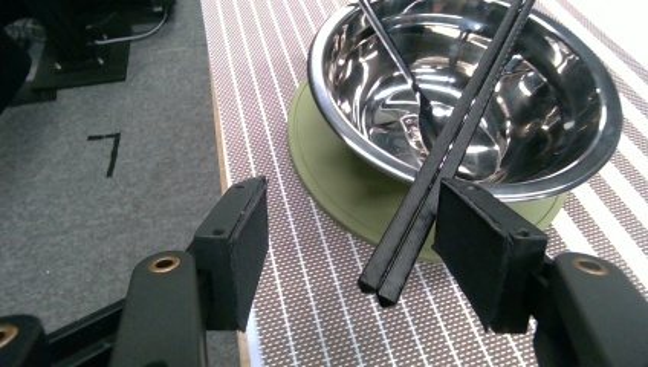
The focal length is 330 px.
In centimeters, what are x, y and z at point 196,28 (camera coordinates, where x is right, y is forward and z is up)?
(-51.1, 131.8, 62.1)

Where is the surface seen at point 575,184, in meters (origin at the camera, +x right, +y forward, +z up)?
(0.091, 0.119, 0.000)

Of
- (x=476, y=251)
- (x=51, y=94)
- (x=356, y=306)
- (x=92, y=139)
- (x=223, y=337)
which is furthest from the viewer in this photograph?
(x=51, y=94)

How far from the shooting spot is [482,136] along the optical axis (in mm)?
184

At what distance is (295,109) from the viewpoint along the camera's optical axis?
198mm

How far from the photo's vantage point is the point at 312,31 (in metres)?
0.24

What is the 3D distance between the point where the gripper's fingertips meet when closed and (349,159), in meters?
0.07

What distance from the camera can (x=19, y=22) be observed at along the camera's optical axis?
50.86 inches

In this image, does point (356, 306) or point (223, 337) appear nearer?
point (356, 306)

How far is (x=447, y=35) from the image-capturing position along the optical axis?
194mm

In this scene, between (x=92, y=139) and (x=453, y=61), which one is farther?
(x=92, y=139)

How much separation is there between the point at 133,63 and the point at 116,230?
674mm

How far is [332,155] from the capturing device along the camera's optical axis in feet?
0.59

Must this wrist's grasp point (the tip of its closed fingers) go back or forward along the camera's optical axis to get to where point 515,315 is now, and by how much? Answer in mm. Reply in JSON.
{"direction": "back", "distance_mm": 42}

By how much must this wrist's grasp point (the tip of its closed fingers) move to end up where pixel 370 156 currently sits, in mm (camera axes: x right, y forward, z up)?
(8, 10, 17)

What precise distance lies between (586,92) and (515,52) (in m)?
0.04

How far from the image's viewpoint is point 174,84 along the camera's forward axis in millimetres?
1158

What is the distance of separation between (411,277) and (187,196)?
0.89m

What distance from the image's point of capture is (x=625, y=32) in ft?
0.82

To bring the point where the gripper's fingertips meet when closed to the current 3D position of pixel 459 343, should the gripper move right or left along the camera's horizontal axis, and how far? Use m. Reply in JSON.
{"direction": "right", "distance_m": 0.048}

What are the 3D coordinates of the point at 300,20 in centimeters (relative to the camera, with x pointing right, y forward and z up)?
(-1.8, 25.1, 12.4)

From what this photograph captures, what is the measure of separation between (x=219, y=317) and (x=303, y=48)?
0.673 feet

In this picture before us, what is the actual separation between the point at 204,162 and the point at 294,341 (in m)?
0.93

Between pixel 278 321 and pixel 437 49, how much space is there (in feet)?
0.57

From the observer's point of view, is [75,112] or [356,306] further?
[75,112]

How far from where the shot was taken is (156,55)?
48.58 inches

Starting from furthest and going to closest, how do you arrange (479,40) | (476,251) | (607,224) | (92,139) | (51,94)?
(51,94)
(92,139)
(479,40)
(607,224)
(476,251)
